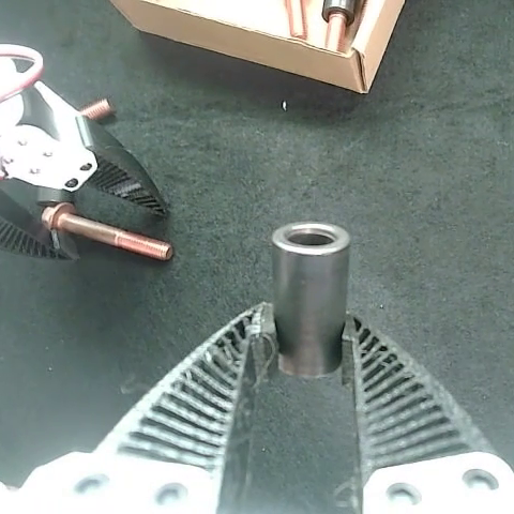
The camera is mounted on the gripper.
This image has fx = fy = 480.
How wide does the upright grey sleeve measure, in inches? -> about 0.7in
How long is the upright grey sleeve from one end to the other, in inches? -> about 1.6in
